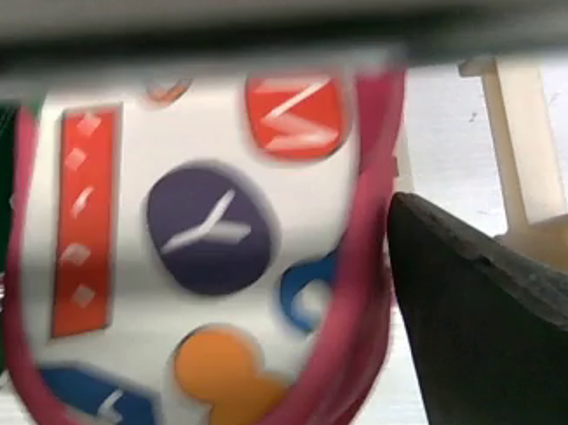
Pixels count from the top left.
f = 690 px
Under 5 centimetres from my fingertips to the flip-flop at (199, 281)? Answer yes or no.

Yes

